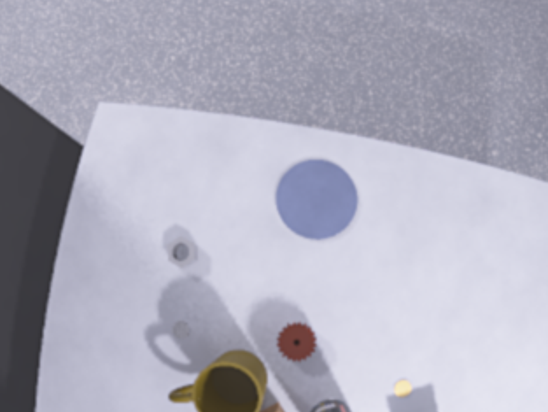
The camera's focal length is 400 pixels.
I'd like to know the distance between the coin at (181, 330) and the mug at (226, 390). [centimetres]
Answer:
Approximately 8.8 cm.
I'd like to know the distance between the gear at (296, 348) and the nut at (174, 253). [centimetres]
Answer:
Approximately 17.8 cm.
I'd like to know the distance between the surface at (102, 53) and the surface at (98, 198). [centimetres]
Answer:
Approximately 107.5 cm.
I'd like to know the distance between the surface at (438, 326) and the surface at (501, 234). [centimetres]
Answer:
Approximately 14.5 cm.
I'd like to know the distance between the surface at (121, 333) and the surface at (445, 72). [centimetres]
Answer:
Approximately 125.6 cm.
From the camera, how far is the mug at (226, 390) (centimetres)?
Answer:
Approximately 42.4 cm.
